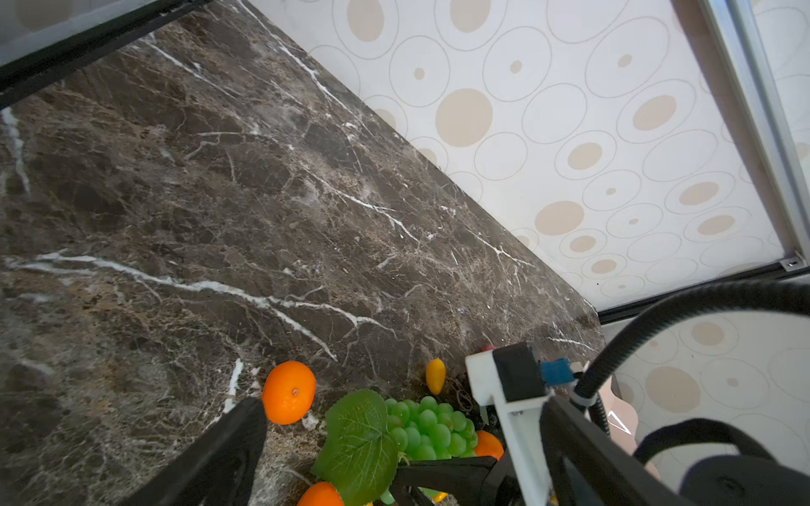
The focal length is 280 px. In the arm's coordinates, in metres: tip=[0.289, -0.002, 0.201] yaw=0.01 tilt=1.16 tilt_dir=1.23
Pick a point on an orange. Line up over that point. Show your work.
Orange: at (288, 396)
Where the gripper would land: (245, 437)
Offset right in the image ≈ 0.017 m
Offset up in the image ≈ 0.026 m
Image right, in the arm's axes = (cos(yaw), sin(yaw)) = (cos(0.01), sin(0.01)) = (1.000, 0.010)
Image up, in the arm's axes = (-sin(yaw), cos(yaw)) = (-0.010, 1.000)
Move = offset right × image right + offset up × image up = 0.017 × (1.000, 0.010) + 0.026 × (-0.010, 1.000) = (0.017, 0.026) m
Goal = tip + move = (0.289, -0.002) + (0.017, 0.026) = (0.306, 0.024) m
Length of the move = √(0.017² + 0.026²) = 0.031 m
Already lined up (within 0.02 m)? 0.031 ≥ 0.02, so no
